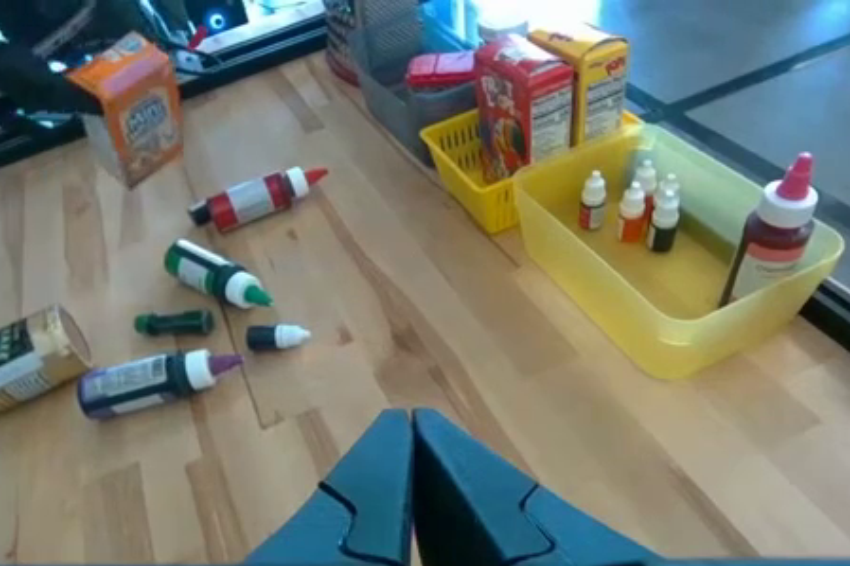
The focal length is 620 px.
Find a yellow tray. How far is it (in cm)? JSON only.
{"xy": [650, 318], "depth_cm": 35.6}
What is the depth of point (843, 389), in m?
0.363
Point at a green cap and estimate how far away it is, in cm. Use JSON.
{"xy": [258, 296], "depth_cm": 49.1}
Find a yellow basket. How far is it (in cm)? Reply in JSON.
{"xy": [451, 139], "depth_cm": 54.3}
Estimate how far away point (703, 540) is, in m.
0.322
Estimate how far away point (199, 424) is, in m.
0.439
